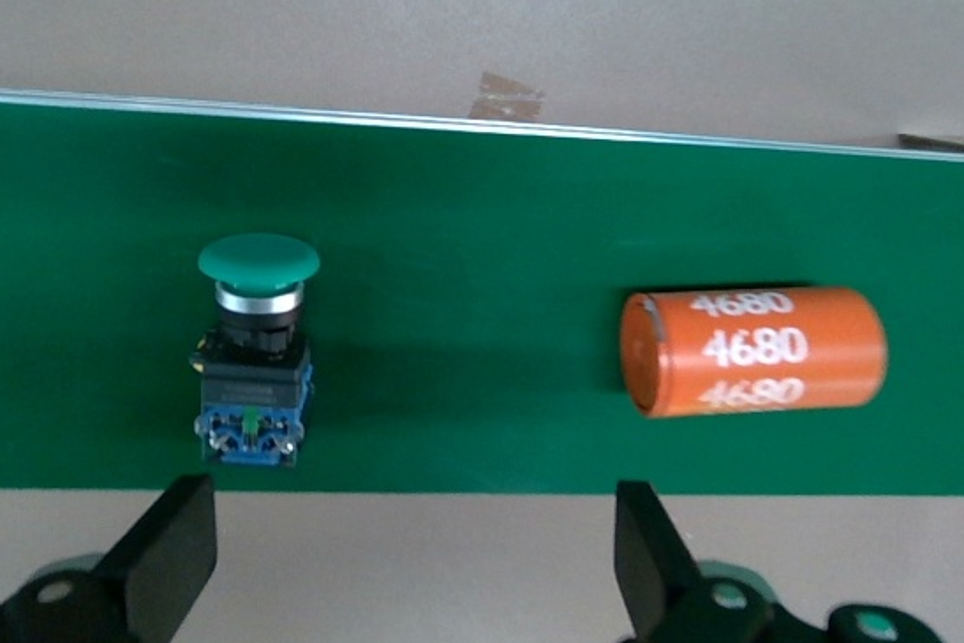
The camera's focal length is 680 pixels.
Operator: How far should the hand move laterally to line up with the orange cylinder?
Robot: 11.1 centimetres to the right to line up with the orange cylinder.
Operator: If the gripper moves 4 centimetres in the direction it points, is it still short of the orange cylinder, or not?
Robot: yes
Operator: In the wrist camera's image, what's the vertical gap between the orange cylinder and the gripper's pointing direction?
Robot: Roughly 1.5 centimetres up.
